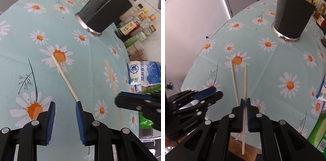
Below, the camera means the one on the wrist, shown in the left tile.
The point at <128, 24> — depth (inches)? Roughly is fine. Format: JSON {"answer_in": 16}
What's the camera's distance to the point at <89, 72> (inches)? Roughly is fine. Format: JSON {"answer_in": 8}
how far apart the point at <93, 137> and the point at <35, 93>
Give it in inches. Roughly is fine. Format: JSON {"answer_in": 4}
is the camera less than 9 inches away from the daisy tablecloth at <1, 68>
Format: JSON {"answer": true}
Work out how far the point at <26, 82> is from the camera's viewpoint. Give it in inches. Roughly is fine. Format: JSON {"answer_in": 5}
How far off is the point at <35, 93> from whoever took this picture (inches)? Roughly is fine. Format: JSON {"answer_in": 5}
